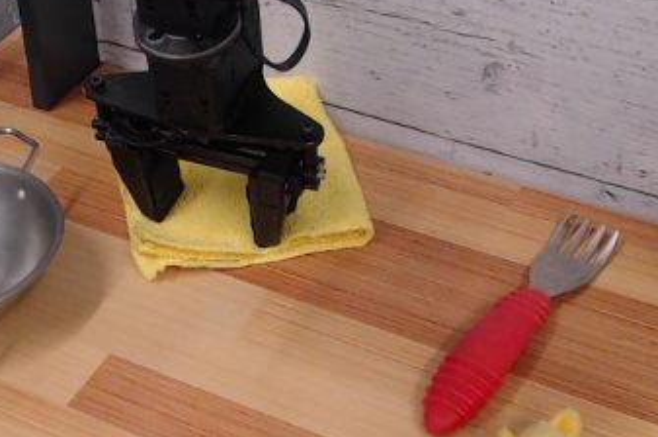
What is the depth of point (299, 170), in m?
0.47
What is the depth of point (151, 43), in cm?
42.6
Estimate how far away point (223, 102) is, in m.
0.45
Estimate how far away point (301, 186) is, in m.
0.48
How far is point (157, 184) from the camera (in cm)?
50.9
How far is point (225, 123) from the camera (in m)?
0.46
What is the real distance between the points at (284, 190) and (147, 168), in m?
0.06
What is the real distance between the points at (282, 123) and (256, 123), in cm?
1.0
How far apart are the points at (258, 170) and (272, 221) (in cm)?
2.6
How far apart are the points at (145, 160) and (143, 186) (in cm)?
1.1
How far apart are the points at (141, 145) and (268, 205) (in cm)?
5.8
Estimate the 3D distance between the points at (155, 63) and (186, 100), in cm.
1.9
